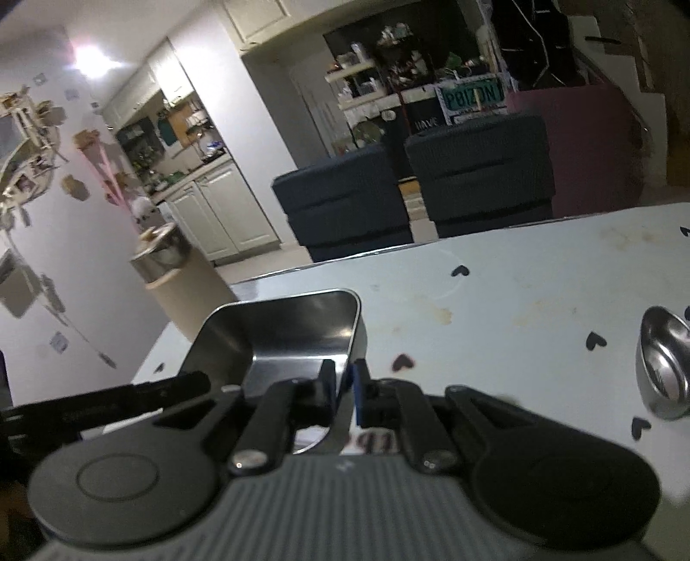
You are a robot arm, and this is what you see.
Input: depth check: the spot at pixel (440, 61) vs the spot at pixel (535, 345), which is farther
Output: The spot at pixel (440, 61).
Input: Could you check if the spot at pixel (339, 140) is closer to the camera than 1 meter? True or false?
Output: False.
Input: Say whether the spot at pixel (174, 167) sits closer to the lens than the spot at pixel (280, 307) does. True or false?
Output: False.
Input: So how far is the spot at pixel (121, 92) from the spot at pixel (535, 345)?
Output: About 3.18 meters.
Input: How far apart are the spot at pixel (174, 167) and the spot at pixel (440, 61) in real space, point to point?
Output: About 2.62 meters.
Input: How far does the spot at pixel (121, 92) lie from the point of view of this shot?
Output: About 1.84 meters.
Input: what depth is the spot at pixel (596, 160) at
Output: About 1.23 meters.
